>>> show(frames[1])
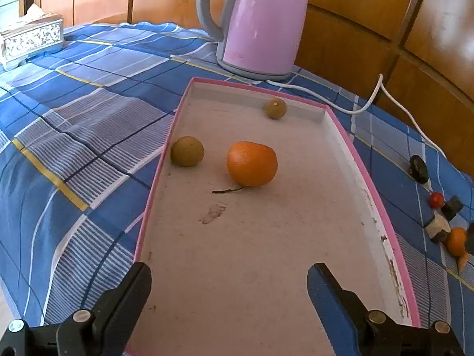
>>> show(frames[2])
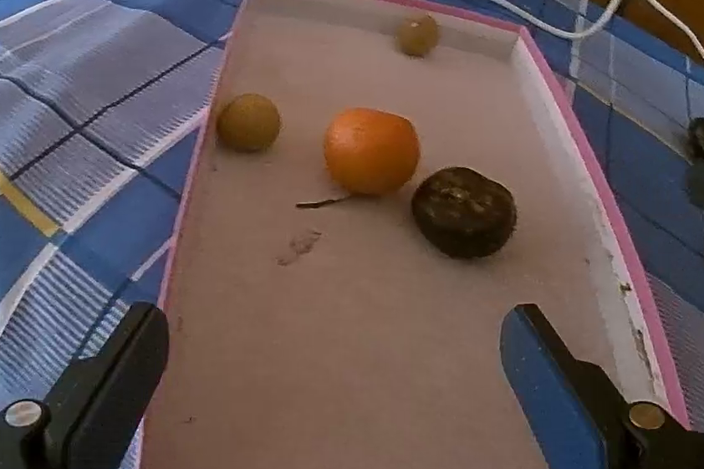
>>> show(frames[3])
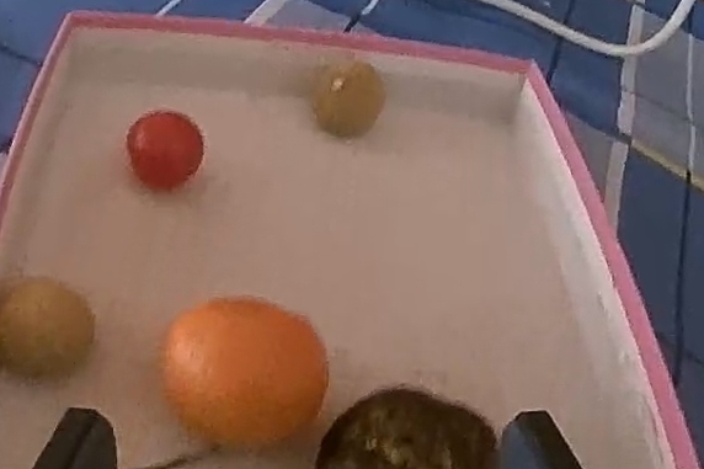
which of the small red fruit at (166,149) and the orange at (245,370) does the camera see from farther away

small red fruit

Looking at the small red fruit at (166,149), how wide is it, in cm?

2.6

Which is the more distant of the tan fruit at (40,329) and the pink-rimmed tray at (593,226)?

pink-rimmed tray

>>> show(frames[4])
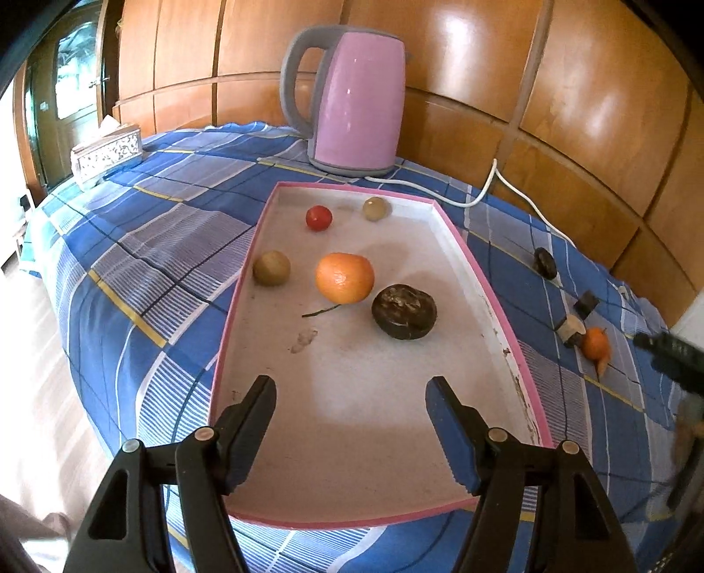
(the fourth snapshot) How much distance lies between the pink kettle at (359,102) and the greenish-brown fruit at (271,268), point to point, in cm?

28.6

